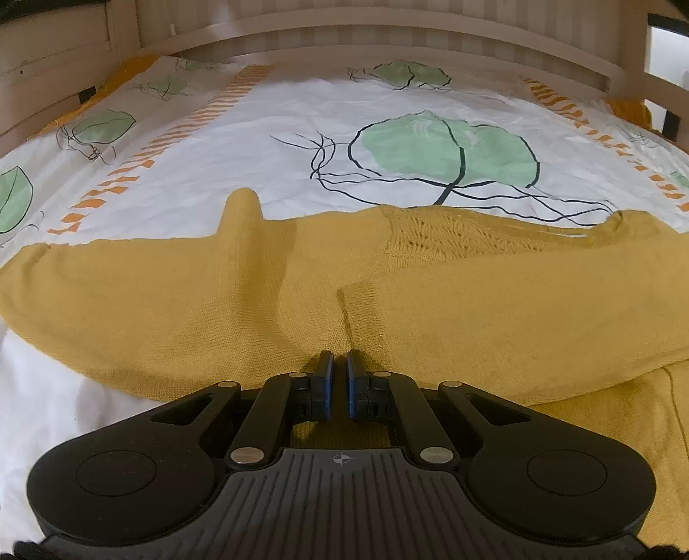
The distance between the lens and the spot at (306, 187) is 27.1 cm.
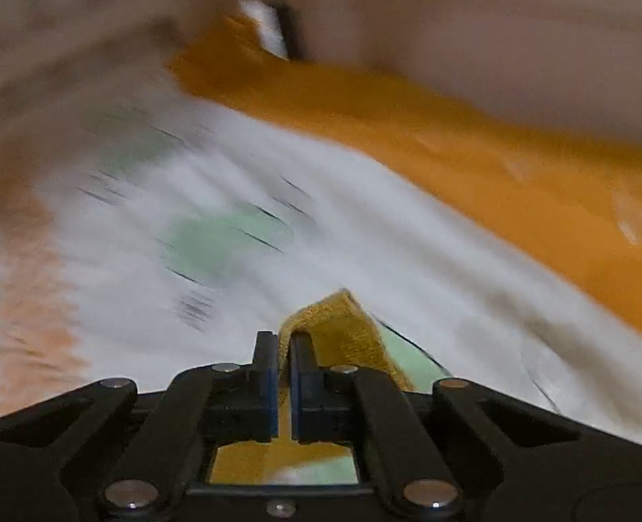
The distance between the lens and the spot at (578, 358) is 26.0 cm.
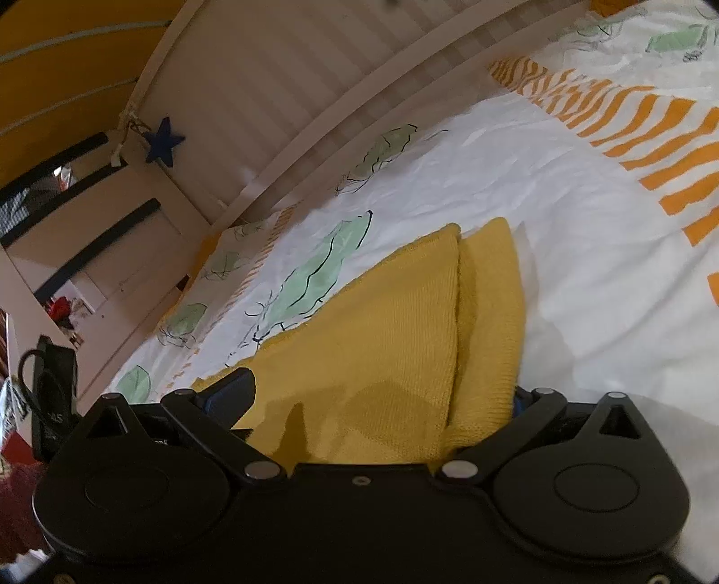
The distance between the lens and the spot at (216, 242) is 126.0 cm.
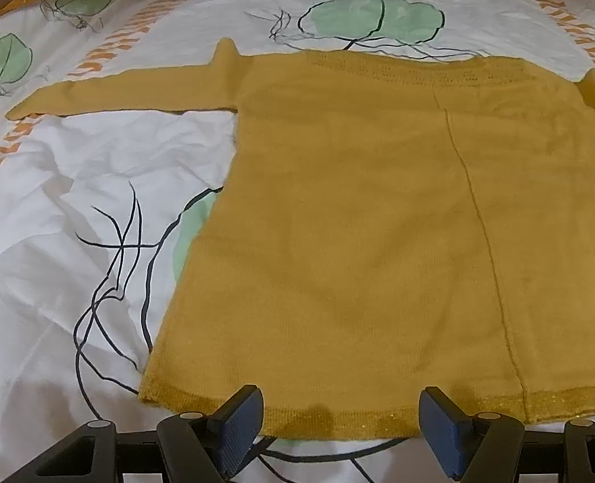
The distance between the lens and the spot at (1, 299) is 21.8 cm.
